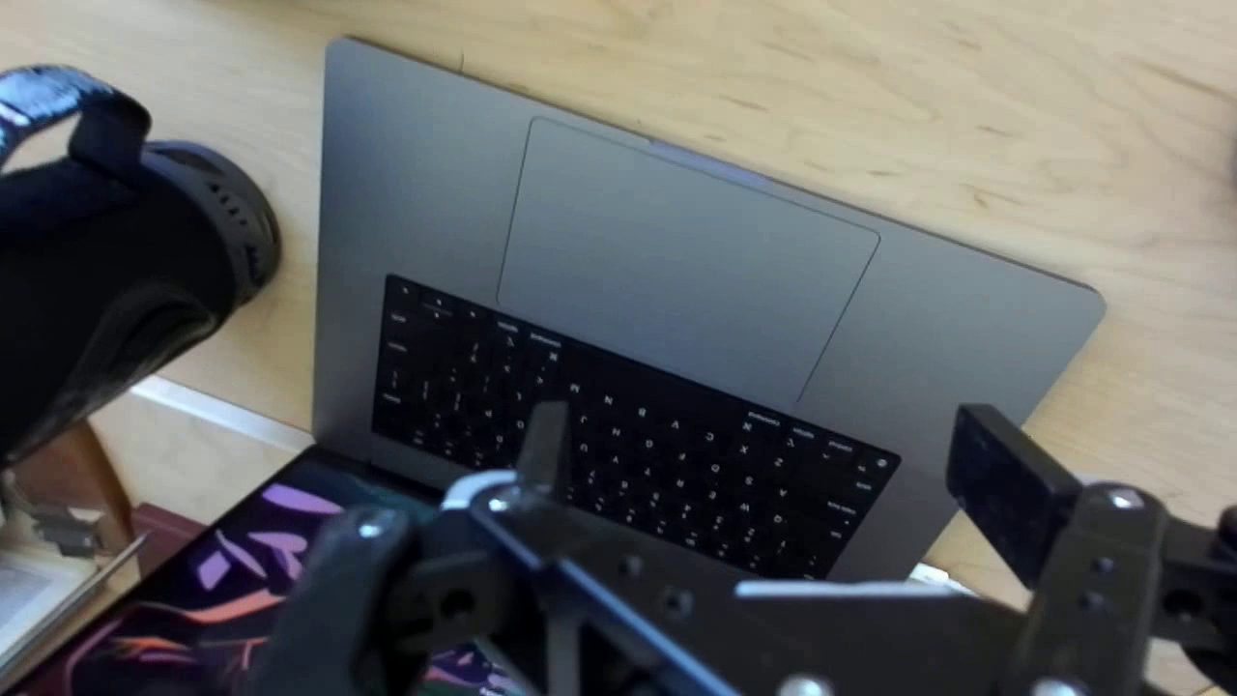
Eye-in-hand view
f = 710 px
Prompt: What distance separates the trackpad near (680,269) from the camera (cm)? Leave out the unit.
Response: 33.2

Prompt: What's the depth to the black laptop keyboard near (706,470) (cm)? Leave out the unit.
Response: 38.9

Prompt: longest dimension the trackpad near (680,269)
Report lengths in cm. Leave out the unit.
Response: 15.9

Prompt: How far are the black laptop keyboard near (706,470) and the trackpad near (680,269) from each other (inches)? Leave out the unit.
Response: 4.7

